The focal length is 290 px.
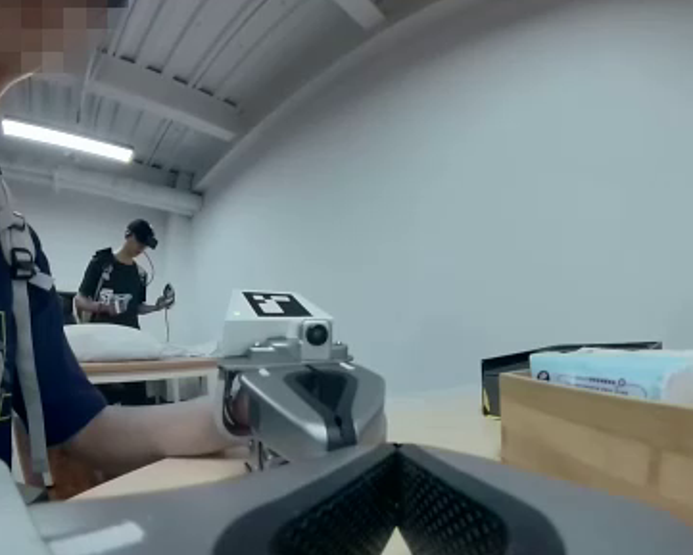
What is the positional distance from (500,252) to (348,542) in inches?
45.63

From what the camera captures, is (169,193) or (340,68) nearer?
(340,68)

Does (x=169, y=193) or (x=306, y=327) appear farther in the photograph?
(x=169, y=193)

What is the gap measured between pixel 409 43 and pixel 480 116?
2.691 ft

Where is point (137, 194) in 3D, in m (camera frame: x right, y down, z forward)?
(-2.252, -0.911, 2.844)

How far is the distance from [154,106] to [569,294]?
3.01 m

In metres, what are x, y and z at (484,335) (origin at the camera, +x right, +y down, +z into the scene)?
(0.541, 0.222, 1.038)

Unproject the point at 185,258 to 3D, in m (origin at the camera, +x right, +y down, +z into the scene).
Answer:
(-1.878, -0.247, 3.268)

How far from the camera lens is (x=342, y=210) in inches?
64.96

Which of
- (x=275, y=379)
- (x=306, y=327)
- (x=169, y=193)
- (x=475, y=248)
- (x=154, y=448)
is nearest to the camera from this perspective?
(x=275, y=379)

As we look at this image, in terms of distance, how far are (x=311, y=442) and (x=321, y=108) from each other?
2237 millimetres

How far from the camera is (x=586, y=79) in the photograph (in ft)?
2.79

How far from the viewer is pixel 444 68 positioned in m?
1.33

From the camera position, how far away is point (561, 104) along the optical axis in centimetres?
92.1

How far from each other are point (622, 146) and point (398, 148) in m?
1.03

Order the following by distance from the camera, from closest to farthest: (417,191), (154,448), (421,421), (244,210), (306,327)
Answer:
(306,327) → (154,448) → (421,421) → (417,191) → (244,210)

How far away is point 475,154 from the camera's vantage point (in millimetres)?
1163

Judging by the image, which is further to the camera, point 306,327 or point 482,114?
point 482,114

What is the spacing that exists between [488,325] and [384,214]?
0.75 m

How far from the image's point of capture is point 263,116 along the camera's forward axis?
2.34 m

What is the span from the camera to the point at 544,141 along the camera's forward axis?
96.3 centimetres

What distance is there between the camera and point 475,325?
106.9 centimetres

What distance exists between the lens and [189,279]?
3.18 meters
